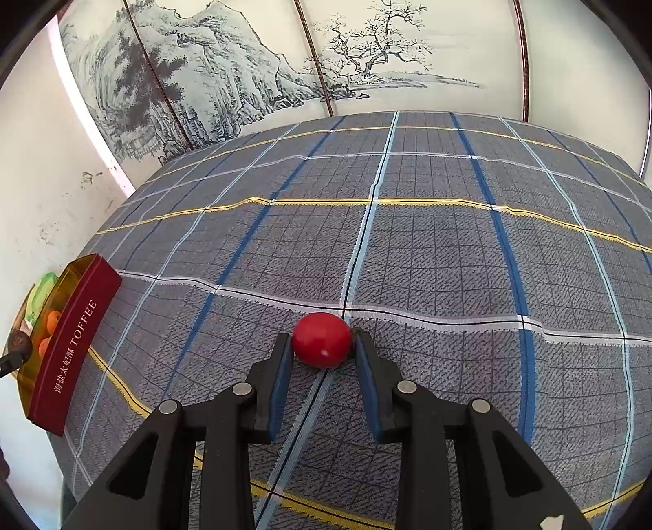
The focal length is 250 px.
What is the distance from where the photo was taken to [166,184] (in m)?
0.457

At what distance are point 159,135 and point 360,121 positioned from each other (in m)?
0.744

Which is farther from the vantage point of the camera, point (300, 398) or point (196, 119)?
point (196, 119)

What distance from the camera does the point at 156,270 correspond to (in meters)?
0.231

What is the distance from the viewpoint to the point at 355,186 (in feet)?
0.759

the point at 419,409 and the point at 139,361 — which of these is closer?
the point at 419,409

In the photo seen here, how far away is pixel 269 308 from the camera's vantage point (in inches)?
6.24

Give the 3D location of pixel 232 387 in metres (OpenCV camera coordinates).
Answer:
(-0.032, 0.038, 0.077)

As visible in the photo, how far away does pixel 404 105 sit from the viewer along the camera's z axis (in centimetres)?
46.2

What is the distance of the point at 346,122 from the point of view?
386 mm

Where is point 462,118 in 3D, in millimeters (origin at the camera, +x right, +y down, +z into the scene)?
(241, -278, 326)

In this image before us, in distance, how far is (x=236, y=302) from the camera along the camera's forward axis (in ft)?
0.555

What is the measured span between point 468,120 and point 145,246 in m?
0.546

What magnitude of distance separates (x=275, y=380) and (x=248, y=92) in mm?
716

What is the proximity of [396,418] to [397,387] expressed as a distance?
12mm

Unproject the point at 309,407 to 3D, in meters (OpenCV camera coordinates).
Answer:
(-0.007, 0.064, 0.113)

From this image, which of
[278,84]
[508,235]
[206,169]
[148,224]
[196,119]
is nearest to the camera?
[508,235]

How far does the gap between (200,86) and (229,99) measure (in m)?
0.111

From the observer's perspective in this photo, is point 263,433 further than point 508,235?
No

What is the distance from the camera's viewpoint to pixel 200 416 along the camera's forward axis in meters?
0.066

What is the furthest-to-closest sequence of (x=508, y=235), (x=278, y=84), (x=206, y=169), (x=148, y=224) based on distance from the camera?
(x=278, y=84) → (x=206, y=169) → (x=148, y=224) → (x=508, y=235)

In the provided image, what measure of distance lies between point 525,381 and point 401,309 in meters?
0.083

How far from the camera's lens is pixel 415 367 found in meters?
0.113
